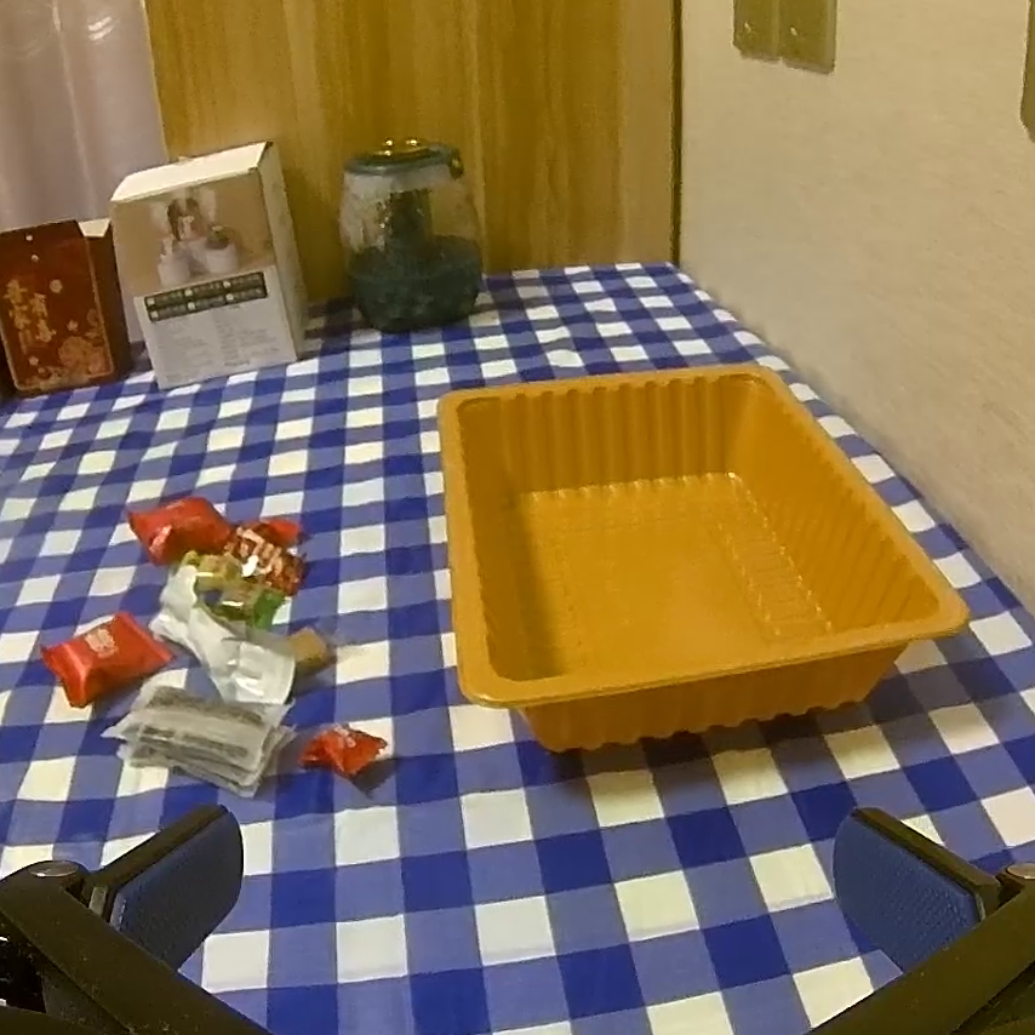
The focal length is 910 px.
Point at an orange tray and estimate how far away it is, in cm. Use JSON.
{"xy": [672, 554], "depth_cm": 50.9}
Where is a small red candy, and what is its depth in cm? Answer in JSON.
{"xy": [335, 745], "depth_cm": 38.4}
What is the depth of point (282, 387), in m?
0.725
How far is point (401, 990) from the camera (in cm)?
30.7
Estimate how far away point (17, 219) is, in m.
1.448
